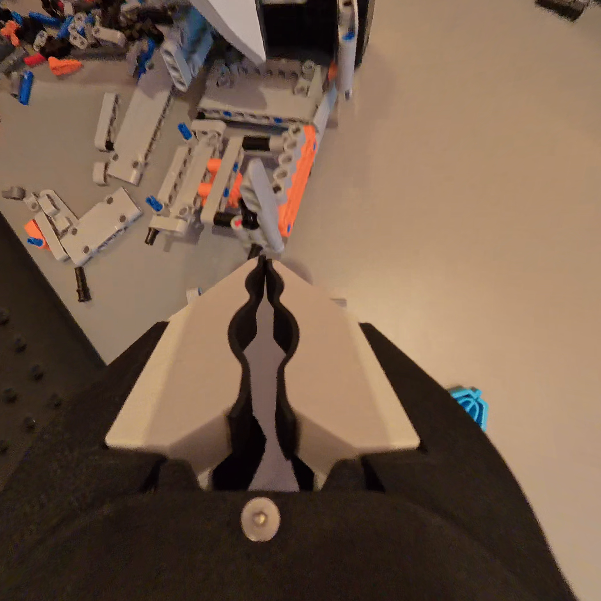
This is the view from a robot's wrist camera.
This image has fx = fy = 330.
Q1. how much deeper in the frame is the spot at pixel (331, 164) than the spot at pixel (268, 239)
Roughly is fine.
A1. 0.04 m

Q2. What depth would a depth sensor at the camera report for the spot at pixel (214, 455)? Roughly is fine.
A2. 0.07 m

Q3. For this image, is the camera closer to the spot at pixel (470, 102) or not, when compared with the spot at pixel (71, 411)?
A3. no

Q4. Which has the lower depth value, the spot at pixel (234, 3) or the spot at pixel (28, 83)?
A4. the spot at pixel (234, 3)

